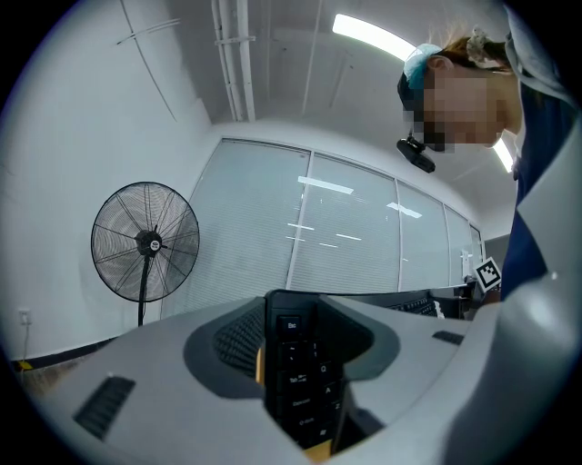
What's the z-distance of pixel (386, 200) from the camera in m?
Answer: Around 1.33 m.
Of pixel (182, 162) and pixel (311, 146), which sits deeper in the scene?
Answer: Pixel (311, 146).
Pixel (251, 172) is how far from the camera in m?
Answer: Around 1.25 m.
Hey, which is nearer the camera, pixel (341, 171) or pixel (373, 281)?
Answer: Pixel (373, 281).
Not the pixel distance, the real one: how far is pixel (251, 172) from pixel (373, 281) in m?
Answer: Around 1.55 m.
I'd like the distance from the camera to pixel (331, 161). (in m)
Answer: Around 1.37 m.
